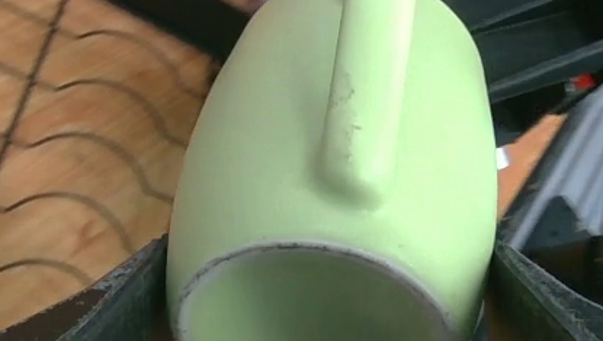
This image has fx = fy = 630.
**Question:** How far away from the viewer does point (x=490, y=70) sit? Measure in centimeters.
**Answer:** About 20 cm.

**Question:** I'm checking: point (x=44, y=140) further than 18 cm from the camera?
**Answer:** Yes.

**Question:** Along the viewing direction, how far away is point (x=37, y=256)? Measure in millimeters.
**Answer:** About 306 mm.

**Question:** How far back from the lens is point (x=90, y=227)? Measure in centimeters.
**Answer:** About 32 cm.

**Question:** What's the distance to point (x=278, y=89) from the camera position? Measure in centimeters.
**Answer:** About 12 cm.

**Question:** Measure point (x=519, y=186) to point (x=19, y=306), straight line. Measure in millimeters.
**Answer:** About 428 mm.

